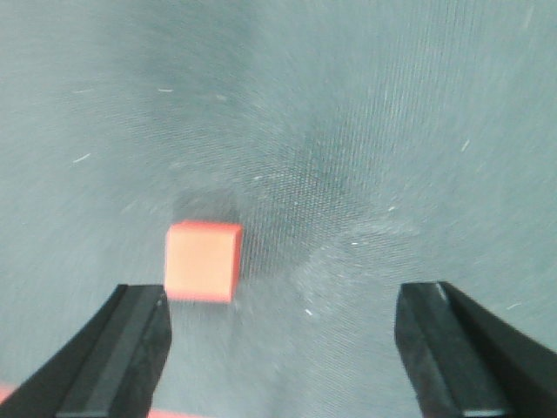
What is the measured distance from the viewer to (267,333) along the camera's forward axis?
25.5 centimetres

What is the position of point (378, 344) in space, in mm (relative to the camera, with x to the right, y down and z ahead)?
(58, 88, 253)

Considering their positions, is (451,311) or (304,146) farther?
(304,146)

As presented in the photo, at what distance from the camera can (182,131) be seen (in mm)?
248

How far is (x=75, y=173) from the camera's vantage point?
0.822 ft

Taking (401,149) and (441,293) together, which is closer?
(441,293)

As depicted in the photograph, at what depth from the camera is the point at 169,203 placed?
251 millimetres

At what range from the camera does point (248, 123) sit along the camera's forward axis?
247 mm

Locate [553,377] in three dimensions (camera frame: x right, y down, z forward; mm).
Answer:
(46, 30, 72)

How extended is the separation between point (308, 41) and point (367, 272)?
0.136m

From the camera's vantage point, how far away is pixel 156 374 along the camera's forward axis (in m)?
0.109

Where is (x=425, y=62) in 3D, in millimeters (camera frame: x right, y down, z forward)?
(82, -74, 242)

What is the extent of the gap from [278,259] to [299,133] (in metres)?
0.074

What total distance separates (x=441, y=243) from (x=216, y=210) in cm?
13.1

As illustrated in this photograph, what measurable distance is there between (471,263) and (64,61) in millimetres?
259

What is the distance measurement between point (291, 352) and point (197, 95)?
160mm

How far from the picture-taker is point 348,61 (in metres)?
0.243

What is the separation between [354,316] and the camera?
0.830 feet

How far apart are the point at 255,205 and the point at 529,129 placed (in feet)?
0.524

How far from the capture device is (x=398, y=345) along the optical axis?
116 mm
